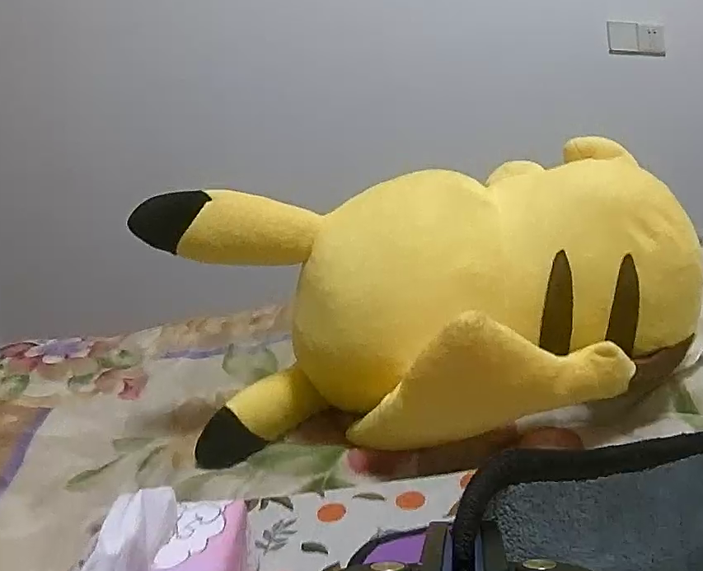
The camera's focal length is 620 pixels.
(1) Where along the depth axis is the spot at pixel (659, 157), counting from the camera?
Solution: About 5.0ft
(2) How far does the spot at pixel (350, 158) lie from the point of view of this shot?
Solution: About 5.1ft
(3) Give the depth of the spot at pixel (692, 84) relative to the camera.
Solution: About 4.8ft
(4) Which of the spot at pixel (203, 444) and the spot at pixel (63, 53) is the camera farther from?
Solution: The spot at pixel (63, 53)
